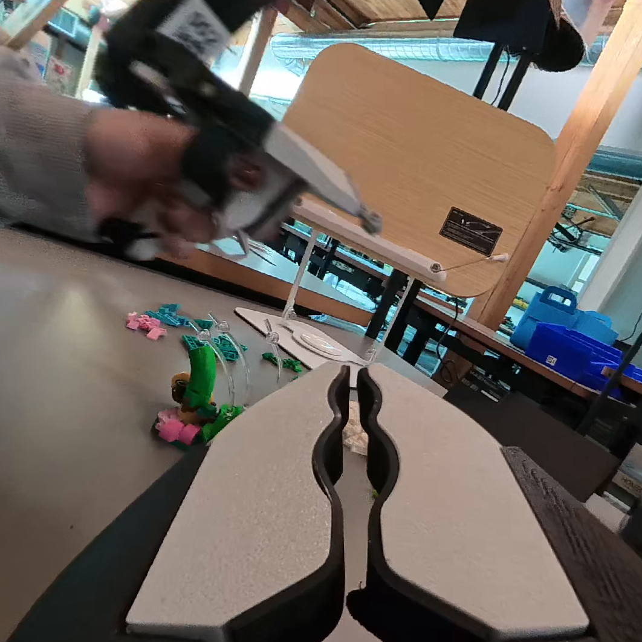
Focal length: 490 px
Roughly how far is point (470,198) from point (493,198) in the actual scene in centimeters? Reply in plain English.
Looks like 2.9 cm.
Taking 20 cm as the threshold, is point (212,140) beyond it from the camera?
yes
Point (257,567) and point (470,198): which one is nearer to the camera? Reply in plain English.
I'd say point (257,567).
How far off is point (42,278) from whoever took this picture in centimeters? Reply in plain English.
Approximately 48.7 cm.
Estimate the distance from the camera to point (31,136). (in centimeters) Reply in plain English.
Around 27.5 cm.
